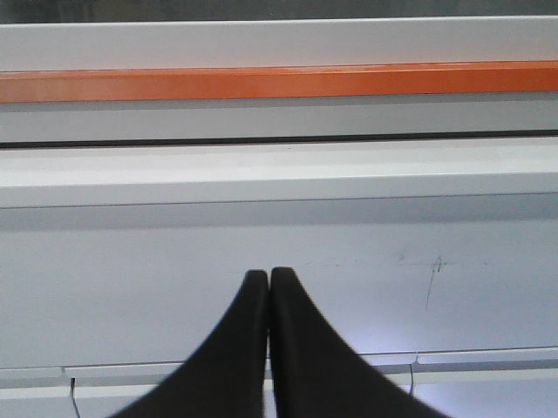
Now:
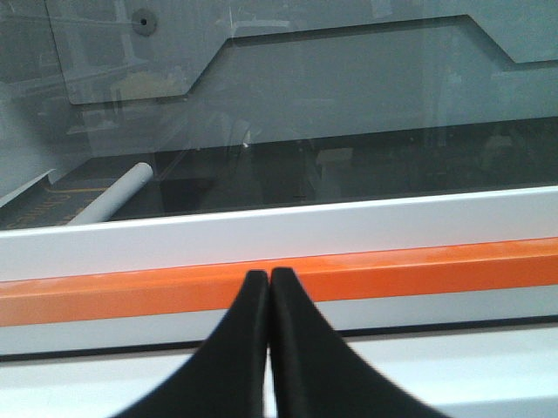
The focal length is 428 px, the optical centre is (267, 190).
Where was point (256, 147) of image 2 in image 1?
hidden
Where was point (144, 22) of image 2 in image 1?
out of view
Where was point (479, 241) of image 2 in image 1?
[410, 62]
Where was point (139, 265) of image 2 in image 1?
[129, 64]
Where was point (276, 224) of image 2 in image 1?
[247, 34]
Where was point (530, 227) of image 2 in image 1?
[450, 53]
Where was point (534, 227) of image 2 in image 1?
[454, 53]
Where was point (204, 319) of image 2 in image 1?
[182, 118]
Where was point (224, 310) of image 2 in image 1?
[200, 110]
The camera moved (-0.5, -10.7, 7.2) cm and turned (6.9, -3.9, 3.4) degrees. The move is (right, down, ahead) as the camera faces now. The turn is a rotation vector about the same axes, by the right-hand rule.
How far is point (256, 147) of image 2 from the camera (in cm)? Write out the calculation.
Match in image 1: hidden, so can't triangulate
Estimated depth ≈ 98.7 cm
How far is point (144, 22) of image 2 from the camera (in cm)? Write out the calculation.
Match in image 1: out of view, so can't triangulate
Estimated depth ≈ 91.6 cm
